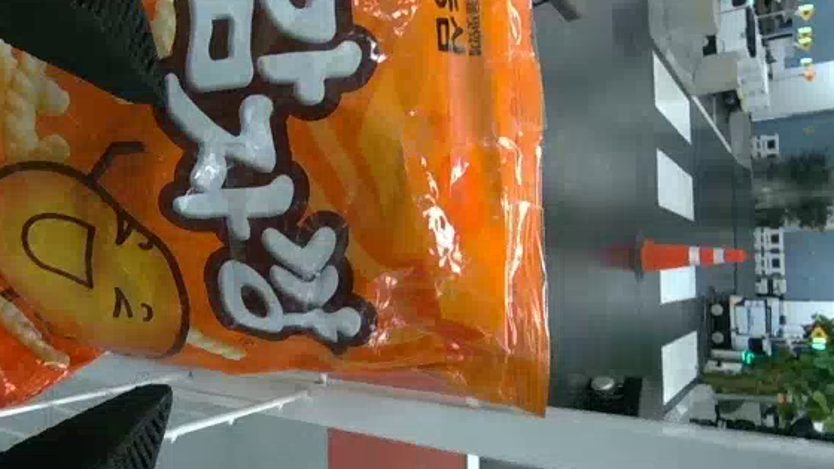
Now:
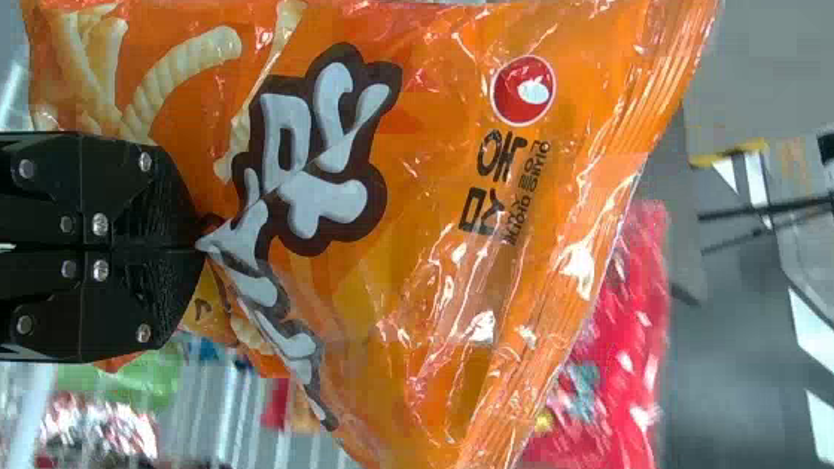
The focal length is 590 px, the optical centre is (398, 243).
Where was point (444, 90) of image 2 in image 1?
moved
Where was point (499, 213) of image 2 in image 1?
moved
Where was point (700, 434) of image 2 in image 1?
[566, 186]
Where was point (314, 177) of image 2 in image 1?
moved
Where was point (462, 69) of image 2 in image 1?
moved
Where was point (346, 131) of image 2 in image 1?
moved
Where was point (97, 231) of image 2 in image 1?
moved
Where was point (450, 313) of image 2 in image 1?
moved
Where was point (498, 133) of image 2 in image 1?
moved
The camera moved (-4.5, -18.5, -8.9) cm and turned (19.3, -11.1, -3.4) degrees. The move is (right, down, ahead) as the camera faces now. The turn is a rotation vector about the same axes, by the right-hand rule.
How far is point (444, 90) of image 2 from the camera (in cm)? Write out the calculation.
Match in image 1: it moved, so can't triangulate
Depth ≈ 12.7 cm
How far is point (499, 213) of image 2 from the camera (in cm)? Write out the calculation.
Match in image 1: it moved, so can't triangulate
Depth ≈ 12.8 cm
